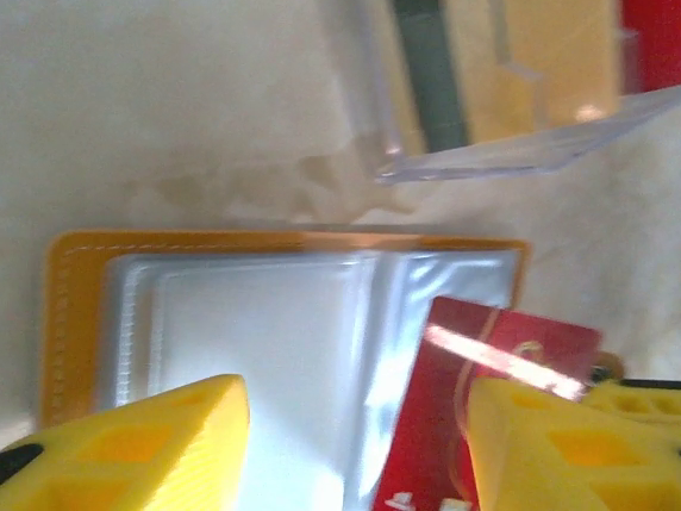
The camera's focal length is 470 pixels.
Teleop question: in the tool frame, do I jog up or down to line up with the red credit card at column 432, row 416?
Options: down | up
down
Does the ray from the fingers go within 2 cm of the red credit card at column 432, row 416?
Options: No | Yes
No
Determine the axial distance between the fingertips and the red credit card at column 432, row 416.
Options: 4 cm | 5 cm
4 cm
